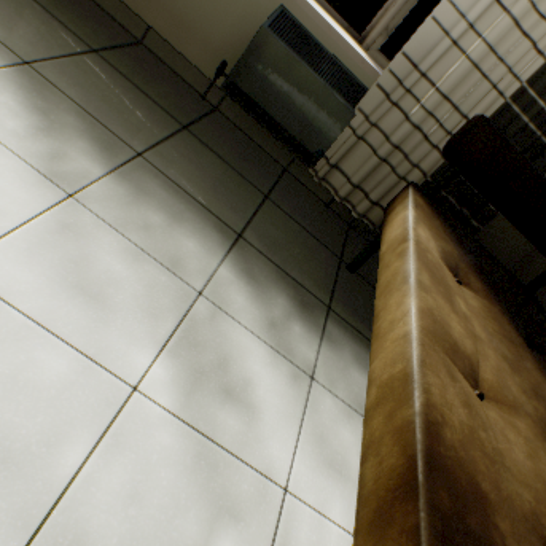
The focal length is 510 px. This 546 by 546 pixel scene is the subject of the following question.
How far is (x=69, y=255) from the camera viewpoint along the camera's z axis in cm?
151

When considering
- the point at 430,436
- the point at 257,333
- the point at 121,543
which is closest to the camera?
the point at 430,436

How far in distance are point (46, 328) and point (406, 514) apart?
0.95 meters

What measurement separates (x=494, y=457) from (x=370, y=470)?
303mm

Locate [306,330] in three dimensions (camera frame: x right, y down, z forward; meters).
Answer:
(0.14, 0.23, 2.01)

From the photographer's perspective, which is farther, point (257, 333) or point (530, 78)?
point (530, 78)

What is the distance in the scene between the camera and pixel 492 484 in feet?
3.24

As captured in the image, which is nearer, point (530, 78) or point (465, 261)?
point (465, 261)

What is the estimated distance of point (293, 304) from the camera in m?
2.08

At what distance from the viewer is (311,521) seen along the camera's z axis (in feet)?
4.47

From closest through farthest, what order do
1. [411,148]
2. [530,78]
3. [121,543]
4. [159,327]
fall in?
[121,543] → [159,327] → [530,78] → [411,148]

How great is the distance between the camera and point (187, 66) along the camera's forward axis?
291 centimetres

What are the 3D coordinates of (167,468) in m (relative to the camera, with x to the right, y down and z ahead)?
(-0.25, 0.47, 1.22)

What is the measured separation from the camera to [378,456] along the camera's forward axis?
3.33 feet

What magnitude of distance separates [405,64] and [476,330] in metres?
1.55

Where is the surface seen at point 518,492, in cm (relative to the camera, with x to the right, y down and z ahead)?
(54, 48, 103)

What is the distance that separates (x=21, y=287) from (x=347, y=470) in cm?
109

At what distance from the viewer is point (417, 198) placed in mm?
2233

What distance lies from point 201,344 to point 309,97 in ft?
5.43

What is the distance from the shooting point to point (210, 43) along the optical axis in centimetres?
285

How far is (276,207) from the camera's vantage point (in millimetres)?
2605

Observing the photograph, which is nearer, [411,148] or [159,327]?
[159,327]

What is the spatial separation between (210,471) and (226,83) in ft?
6.97
